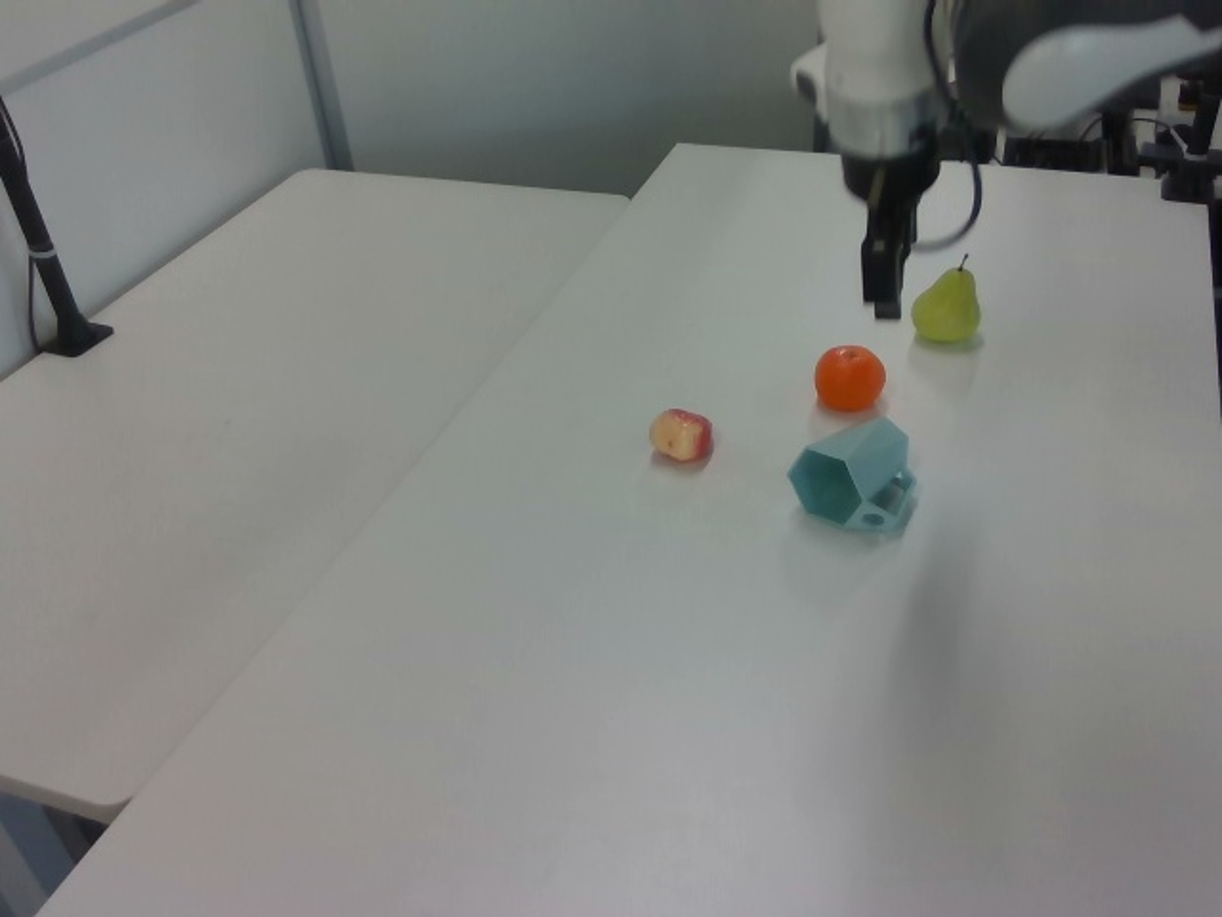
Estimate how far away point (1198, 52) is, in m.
0.712
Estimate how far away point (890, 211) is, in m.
0.907
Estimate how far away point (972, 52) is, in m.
0.718
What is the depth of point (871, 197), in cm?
90.3
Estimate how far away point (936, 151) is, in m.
0.889
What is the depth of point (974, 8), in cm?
72.2
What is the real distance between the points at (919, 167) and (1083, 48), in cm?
19.3
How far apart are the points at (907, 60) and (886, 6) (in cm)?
4.9
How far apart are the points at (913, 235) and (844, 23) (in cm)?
28.5
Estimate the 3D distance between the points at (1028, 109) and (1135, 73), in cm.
6.7
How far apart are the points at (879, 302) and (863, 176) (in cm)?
11.7
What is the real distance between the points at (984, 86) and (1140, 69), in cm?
9.4
